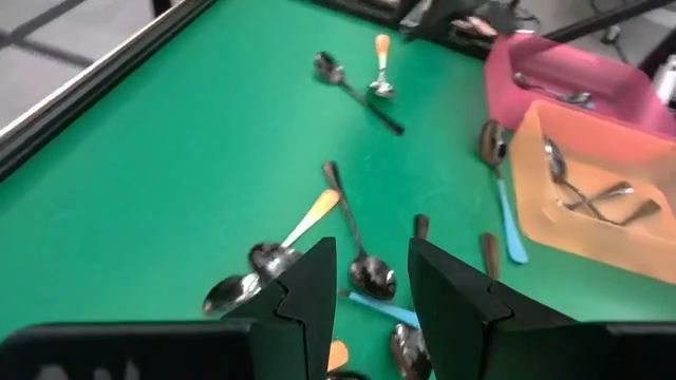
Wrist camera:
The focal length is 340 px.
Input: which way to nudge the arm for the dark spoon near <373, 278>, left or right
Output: right
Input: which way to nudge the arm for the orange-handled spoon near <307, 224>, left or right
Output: left
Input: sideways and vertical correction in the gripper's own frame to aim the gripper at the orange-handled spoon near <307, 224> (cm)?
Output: left 4.3 and down 8.6
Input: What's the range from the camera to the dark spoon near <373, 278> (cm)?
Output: 29.7
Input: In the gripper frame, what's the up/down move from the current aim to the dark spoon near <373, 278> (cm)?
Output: down 11.5
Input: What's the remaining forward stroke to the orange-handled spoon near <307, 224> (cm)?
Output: 20.5
